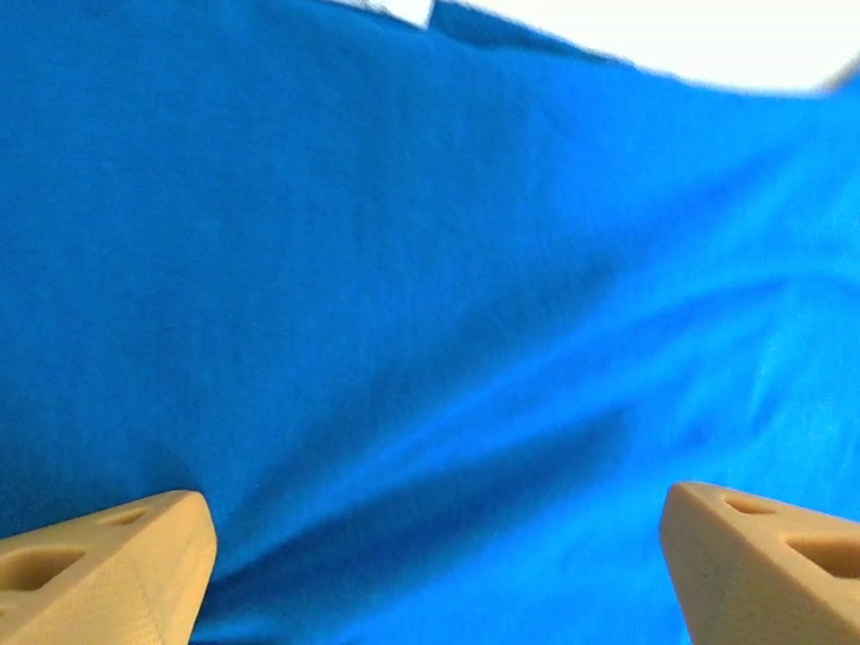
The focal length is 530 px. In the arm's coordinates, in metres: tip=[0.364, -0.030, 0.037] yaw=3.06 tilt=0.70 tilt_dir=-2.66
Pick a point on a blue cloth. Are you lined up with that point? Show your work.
Blue cloth: pixel (422, 296)
Going straight down, the gripper lands at: (364, 468)
Gap right in the picture ≈ 0.014 m
Gap up in the picture ≈ 0.036 m
Picture right, in the arm's axes = (cos(yaw), sin(yaw)) = (cos(3.06), sin(3.06)) = (-0.997, 0.082)
Picture up, in the arm's axes = (-sin(yaw), cos(yaw)) = (-0.082, -0.997)
Move = gap right × picture right + gap up × picture up = 0.014 × (-0.997, 0.082) + 0.036 × (-0.082, -0.997) = (-0.017, -0.035) m
Target = tip + move = (0.364, -0.030) + (-0.017, -0.035) = (0.347, -0.065) m
Distance to move = √((-0.017)² + (-0.035)²) = 0.039 m
Lined up (within 0.02 m)? 0.039 ≥ 0.02, so no
